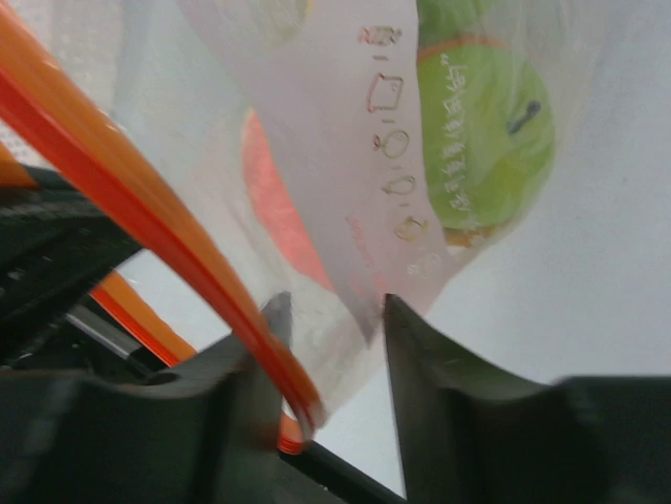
Depth comparison of the spot at (486, 483) and the spot at (602, 109): the farther is the spot at (602, 109).
Checking the spot at (197, 370) against the spot at (29, 440), the farther from the camera turns out to be the spot at (197, 370).
The spot at (438, 370) lies at roughly 8 cm from the camera.
The spot at (438, 370) and the spot at (602, 109) are 25 cm apart.
